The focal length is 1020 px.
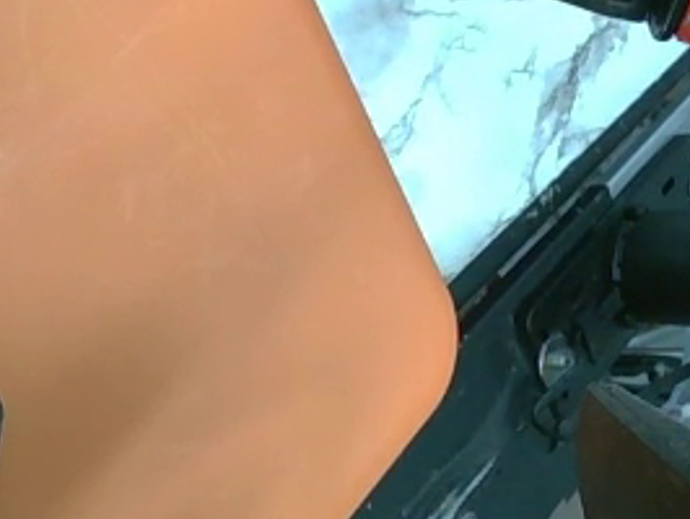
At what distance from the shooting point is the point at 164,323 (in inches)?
6.81

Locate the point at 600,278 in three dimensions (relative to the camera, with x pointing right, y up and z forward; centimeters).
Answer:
(13.6, -1.1, 54.6)

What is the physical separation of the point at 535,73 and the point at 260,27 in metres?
0.352

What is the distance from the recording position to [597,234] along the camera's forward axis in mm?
547

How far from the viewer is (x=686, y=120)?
2.070ft

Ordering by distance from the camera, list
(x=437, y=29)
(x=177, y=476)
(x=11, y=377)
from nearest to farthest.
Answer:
(x=11, y=377) → (x=177, y=476) → (x=437, y=29)

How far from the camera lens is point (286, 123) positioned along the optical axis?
0.191m

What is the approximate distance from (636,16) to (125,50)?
103 mm

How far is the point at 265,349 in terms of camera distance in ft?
0.620

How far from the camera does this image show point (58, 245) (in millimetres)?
158

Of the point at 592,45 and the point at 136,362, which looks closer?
the point at 136,362

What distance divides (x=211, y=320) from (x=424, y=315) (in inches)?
2.28

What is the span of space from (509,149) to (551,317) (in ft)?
0.290

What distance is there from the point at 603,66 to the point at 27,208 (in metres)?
0.460

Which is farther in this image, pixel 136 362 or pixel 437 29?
pixel 437 29

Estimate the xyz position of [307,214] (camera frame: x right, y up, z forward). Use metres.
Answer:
(-0.007, 0.009, 0.196)

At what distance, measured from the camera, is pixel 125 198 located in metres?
0.167

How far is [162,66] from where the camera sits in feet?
0.561

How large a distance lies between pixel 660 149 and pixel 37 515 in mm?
519

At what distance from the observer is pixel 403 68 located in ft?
1.465

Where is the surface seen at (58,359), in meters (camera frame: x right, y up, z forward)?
(-0.045, -0.016, 0.159)

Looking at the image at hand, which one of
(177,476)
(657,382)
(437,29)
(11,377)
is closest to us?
(11,377)

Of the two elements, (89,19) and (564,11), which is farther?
(564,11)
